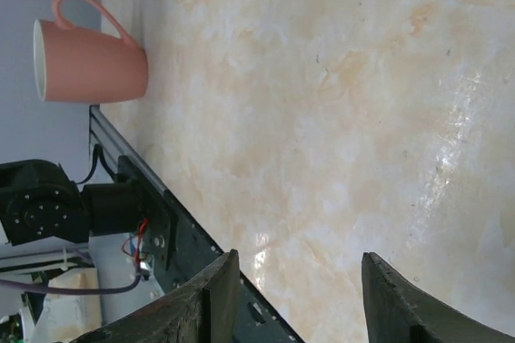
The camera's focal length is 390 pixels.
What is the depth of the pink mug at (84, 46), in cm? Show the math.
Real size ≈ 11.2 cm
Edge pixels: (34, 46), (140, 46)
Apparent size = 140 − 34 = 106 px
Distance = focal length × real size / apparent size = 390 × 11.2 / 106 = 41.2 cm
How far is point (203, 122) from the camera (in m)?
0.356
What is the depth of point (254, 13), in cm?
28.0
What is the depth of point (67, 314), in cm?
69.7
